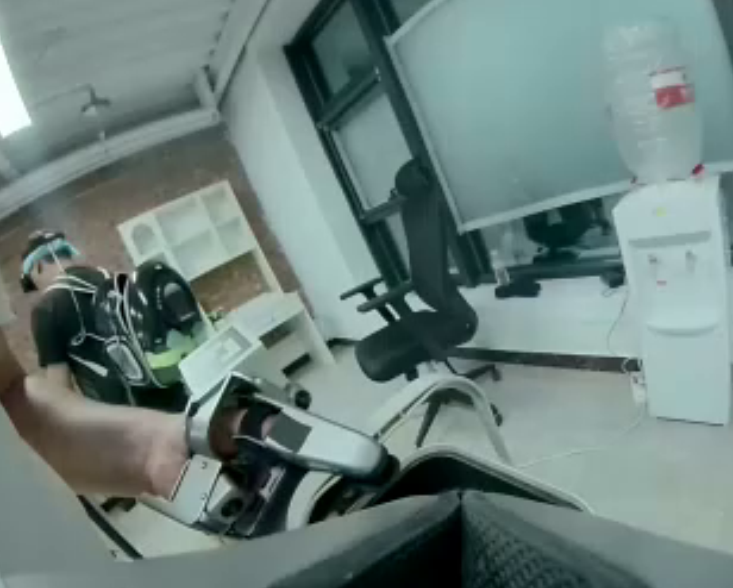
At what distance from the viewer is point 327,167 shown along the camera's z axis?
2.826 m

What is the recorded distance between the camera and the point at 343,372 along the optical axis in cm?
299.0

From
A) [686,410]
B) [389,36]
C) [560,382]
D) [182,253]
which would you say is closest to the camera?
[686,410]

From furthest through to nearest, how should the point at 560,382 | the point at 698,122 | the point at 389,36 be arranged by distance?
the point at 389,36 > the point at 560,382 > the point at 698,122

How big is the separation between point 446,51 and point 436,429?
6.528ft

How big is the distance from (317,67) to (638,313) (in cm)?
285.8

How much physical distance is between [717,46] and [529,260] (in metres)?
1.466

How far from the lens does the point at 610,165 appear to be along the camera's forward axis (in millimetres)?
1307

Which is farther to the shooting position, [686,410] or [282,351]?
[282,351]

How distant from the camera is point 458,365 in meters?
2.232

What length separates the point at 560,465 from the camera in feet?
3.628

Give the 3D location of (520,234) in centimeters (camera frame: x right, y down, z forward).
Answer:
(88.6, -36.6, 197.8)

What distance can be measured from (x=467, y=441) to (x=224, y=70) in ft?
10.863

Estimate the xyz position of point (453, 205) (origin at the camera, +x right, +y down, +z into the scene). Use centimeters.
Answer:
(52.5, -55.9, 218.9)

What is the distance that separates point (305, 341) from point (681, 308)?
3.140 meters

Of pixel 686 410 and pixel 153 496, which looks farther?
pixel 686 410

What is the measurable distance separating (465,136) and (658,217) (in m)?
1.326

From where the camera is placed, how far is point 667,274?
2.646 ft

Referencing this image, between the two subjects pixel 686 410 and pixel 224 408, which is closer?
pixel 224 408

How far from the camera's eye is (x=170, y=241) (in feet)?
10.024

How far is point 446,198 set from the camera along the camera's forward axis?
7.180 feet

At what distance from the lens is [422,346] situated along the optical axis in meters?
1.476

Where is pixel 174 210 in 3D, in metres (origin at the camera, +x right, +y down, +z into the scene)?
(-1.667, -0.716, 3.095)
